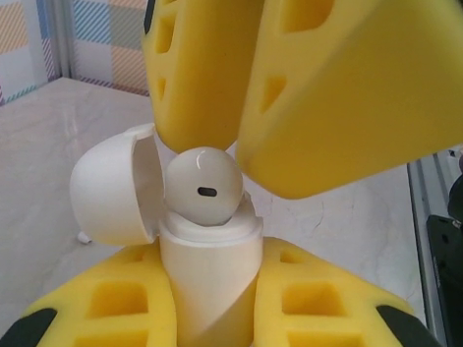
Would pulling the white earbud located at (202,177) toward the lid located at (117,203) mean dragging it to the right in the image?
No
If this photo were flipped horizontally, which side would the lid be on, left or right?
Right
